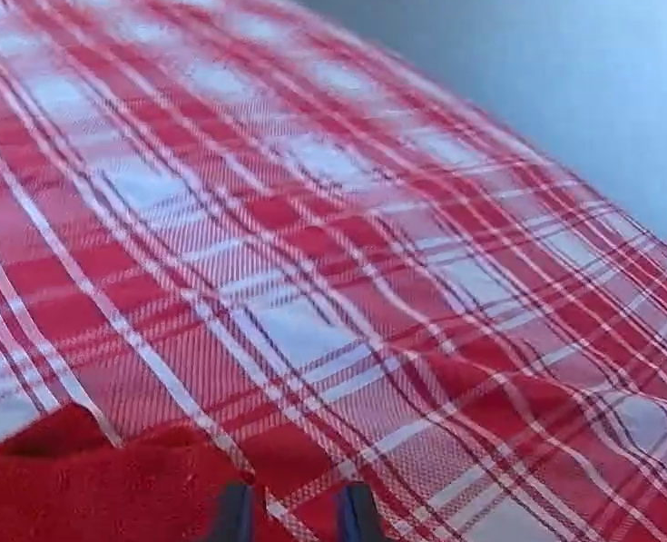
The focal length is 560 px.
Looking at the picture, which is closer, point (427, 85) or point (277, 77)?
point (277, 77)

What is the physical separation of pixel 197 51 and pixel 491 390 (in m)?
0.487

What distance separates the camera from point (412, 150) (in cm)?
53.6

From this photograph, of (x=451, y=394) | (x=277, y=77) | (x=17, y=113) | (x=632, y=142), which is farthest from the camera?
(x=632, y=142)

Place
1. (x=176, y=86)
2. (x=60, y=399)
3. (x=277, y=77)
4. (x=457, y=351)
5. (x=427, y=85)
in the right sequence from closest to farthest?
1. (x=60, y=399)
2. (x=457, y=351)
3. (x=176, y=86)
4. (x=277, y=77)
5. (x=427, y=85)

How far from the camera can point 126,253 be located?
0.312m

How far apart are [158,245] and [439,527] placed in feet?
0.733

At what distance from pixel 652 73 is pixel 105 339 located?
4.503 ft

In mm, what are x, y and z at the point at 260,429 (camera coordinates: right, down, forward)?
(-33, 72, 247)

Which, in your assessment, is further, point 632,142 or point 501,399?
point 632,142

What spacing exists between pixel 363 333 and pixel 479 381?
75mm

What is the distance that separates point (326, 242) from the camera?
370 mm

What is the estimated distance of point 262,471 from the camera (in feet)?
0.759

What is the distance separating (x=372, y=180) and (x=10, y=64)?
371 mm

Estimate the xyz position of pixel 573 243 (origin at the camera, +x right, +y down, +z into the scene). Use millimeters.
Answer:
(237, -33, 516)

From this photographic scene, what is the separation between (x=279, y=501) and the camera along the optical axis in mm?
224

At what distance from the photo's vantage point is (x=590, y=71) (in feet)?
4.183

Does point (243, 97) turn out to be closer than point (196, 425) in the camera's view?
No

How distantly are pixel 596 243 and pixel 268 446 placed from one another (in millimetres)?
440

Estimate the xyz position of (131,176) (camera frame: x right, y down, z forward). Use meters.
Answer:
(-0.140, -0.069, 0.372)

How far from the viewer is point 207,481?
207 millimetres

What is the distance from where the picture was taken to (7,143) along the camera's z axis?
14.25 inches

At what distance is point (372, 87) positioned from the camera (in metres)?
0.649
